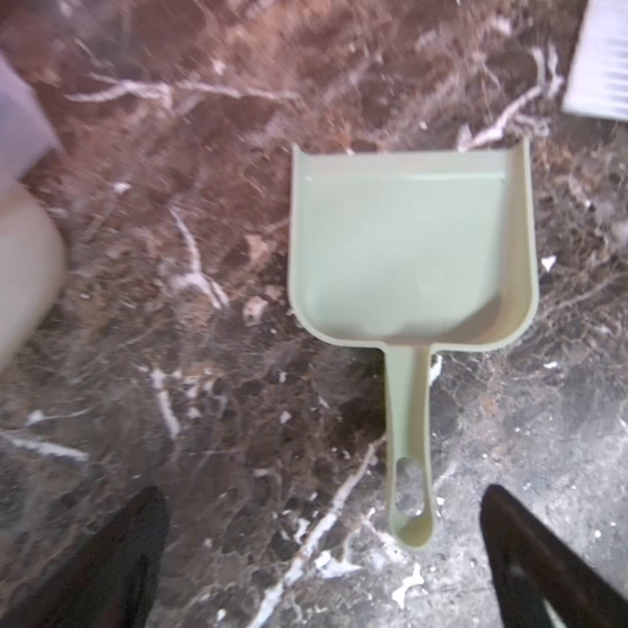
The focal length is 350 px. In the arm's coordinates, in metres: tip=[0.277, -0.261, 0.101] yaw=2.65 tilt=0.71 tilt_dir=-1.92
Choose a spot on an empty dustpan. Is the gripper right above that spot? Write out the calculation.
Empty dustpan: pixel (410, 245)
Spot straight below the gripper: (338, 452)
Error right in the image ≈ 0.043 m
Error up in the image ≈ 0.104 m
Image right, in the arm's axes = (cos(yaw), sin(yaw)) = (cos(2.65), sin(2.65)) = (-0.882, 0.472)
Image up, in the arm's axes = (-sin(yaw), cos(yaw)) = (-0.472, -0.882)
Move = error right × image right + error up × image up = 0.043 × (-0.882, 0.472) + 0.104 × (-0.472, -0.882) = (-0.087, -0.071) m
Goal = tip + move = (0.277, -0.261) + (-0.087, -0.071) = (0.190, -0.332) m
Length of the move = √((-0.087)² + (-0.071)²) = 0.112 m
Lined up (within 0.02 m)? 0.112 ≥ 0.02, so no
